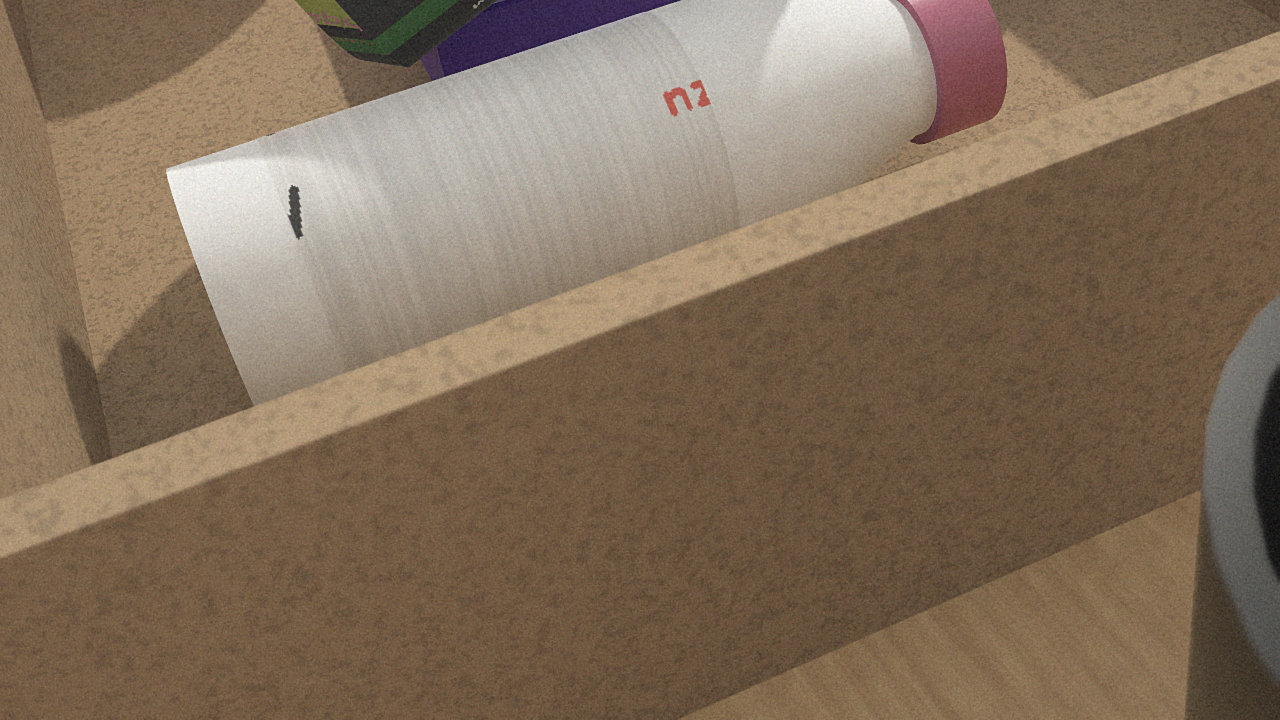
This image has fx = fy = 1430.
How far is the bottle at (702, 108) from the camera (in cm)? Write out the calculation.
Actual size ≈ 14.0 cm
Edge pixels: (206, 289), (989, 4)
Apparent size = √((989 - 206)² + (289 - 4)²) = 833 px
Distance from the camera = focal length × actual size / apparent size = 1430 × 14.0 / 833 = 24.0 cm
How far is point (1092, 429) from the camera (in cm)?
19.5
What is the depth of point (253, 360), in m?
0.217
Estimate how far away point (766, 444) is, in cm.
16.9
